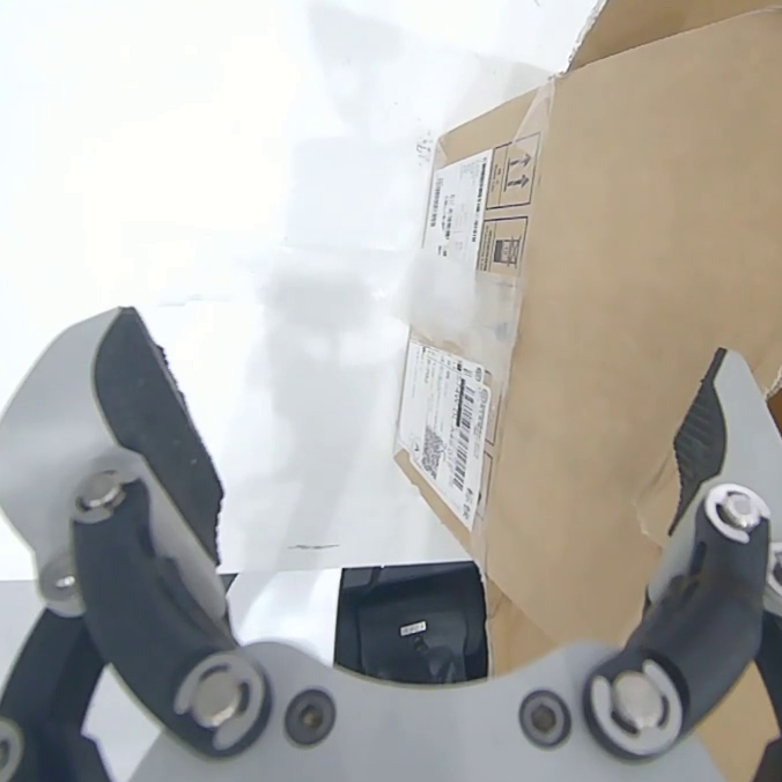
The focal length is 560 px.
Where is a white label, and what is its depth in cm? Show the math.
Position in the image: (456, 209)
Edge pixels: (448, 258), (463, 160)
Size in pixels = √((463 - 448)² + (258 - 160)²) = 99 px
True size ≈ 6.1 cm
Depth = focal length × true size / size in pixels = 560 × 6.1 / 99 = 34.5 cm
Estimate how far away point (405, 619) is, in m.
0.84
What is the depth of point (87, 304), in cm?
33.3
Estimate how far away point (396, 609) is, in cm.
84.0
